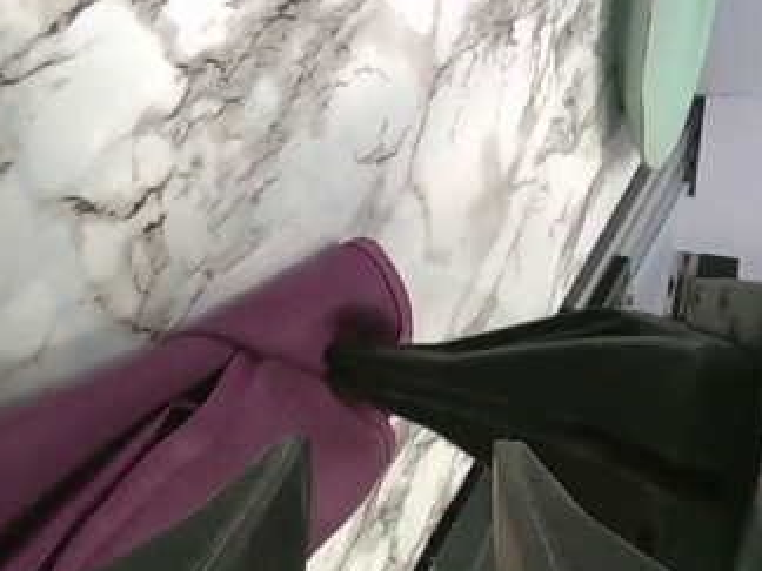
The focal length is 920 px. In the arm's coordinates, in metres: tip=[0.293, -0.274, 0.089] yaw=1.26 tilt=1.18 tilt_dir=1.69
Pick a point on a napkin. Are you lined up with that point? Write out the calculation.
Napkin: at (83, 485)
Spot straight below the gripper: (59, 367)
Error right in the image ≈ -0.007 m, ignoring height (the point only appears right of the landing spot because of the viewpoint)
Error up in the image ≈ -0.021 m
Image right, in the arm's axes = (cos(yaw), sin(yaw)) = (cos(1.26), sin(1.26)) = (0.306, 0.952)
Image up, in the arm's axes = (-sin(yaw), cos(yaw)) = (-0.952, 0.306)
Move = error right · image right + error up · image up = -0.007 · (0.306, 0.952) + (-0.021) · (-0.952, 0.306) = (0.018, -0.013) m
Goal = tip + move = (0.293, -0.274) + (0.018, -0.013) = (0.311, -0.287) m
Distance to move = √(0.018² + (-0.013)²) = 0.022 m
Lined up (within 0.02 m)? 0.022 ≥ 0.02, so no
